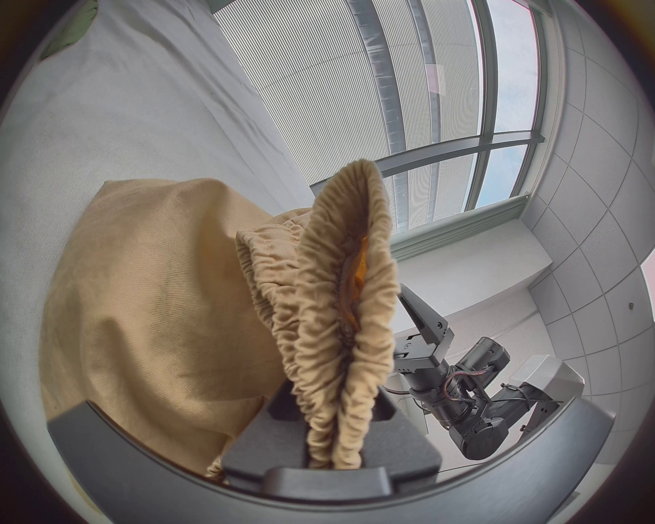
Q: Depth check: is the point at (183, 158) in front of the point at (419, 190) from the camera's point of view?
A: Yes.
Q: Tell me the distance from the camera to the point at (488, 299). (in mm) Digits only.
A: 1538
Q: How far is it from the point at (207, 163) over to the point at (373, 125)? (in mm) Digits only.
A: 1205
